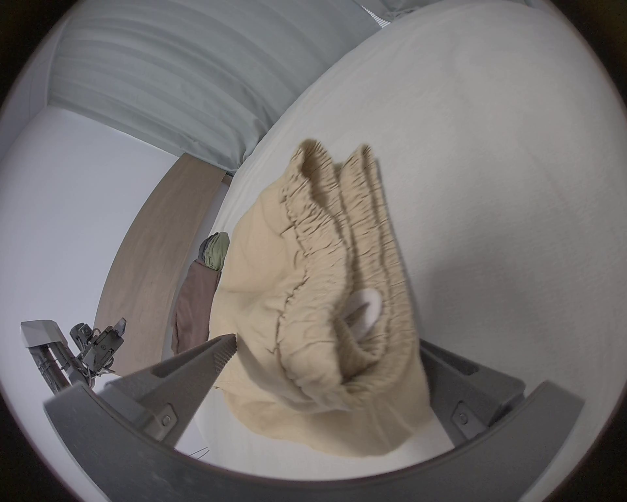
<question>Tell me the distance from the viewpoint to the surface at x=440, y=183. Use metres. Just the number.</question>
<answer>0.077</answer>
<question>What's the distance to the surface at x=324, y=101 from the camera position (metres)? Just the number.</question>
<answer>0.308</answer>
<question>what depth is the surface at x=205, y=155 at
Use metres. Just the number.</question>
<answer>1.064</answer>
